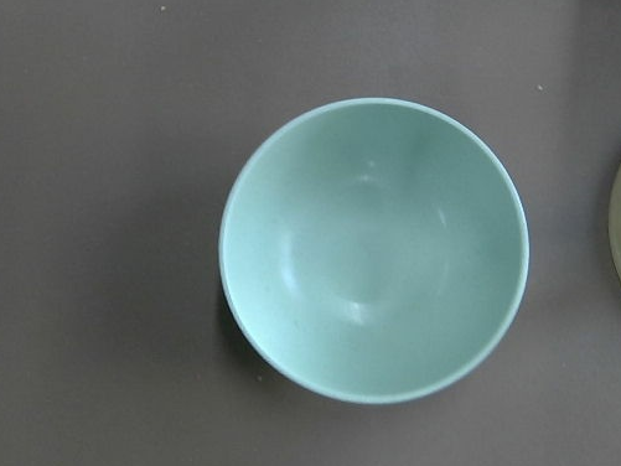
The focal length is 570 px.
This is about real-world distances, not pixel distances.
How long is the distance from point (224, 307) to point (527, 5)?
0.236 m

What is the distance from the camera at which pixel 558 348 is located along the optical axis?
300 mm

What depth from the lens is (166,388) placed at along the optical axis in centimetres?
30.1

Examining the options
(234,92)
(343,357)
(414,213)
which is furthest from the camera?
(234,92)

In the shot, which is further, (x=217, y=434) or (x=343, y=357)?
(x=217, y=434)

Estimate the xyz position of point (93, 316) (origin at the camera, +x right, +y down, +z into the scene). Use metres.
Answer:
(-0.114, 0.044, 0.305)

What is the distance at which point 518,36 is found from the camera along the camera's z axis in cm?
31.4

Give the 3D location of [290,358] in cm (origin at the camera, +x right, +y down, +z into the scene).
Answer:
(-0.9, 5.5, 25.2)

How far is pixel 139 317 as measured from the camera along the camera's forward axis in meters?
0.305

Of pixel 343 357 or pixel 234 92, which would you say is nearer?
pixel 343 357

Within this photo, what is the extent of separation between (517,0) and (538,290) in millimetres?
161

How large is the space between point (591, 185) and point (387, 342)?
142 mm

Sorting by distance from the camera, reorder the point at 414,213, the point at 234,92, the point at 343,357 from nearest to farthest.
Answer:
the point at 343,357 < the point at 414,213 < the point at 234,92

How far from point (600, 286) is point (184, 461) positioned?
0.776ft

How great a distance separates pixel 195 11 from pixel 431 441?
0.869ft

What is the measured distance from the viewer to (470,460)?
0.971ft

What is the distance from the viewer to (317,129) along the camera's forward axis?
26.1cm

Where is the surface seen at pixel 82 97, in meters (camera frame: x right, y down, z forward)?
(-0.125, -0.074, 0.315)

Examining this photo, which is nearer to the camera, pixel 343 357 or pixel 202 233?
pixel 343 357

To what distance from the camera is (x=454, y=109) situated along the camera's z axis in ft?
1.019

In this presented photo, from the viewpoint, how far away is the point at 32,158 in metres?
0.312

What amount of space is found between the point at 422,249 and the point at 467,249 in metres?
0.026

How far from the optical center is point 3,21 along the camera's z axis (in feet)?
1.046
